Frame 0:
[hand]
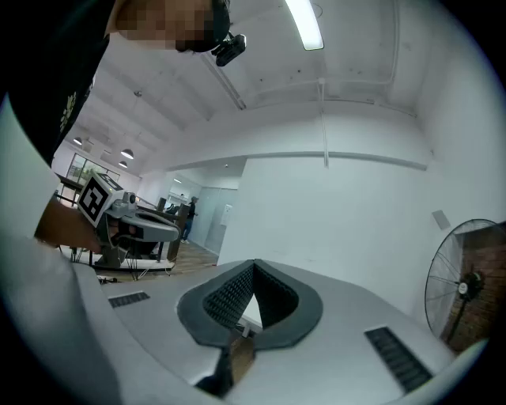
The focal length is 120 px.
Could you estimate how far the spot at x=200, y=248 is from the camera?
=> 3.23 meters
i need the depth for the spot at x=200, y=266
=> 2.22 meters
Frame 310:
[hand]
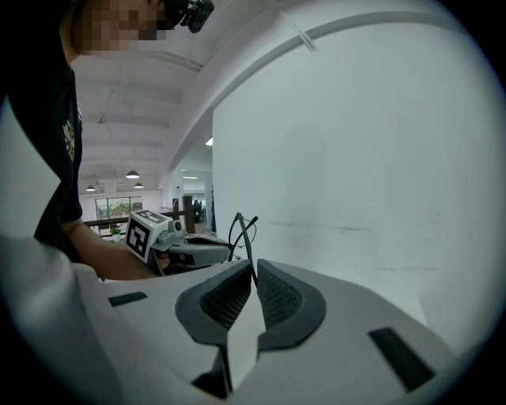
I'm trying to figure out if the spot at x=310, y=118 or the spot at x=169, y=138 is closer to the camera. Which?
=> The spot at x=310, y=118
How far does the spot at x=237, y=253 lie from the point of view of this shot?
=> 0.85 meters
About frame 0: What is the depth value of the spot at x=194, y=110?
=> 2.33 meters
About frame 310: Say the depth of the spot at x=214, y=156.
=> 0.97 meters
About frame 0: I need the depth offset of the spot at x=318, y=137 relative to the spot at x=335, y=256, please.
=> 0.34 meters
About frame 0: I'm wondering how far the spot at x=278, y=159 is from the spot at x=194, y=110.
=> 2.69 meters
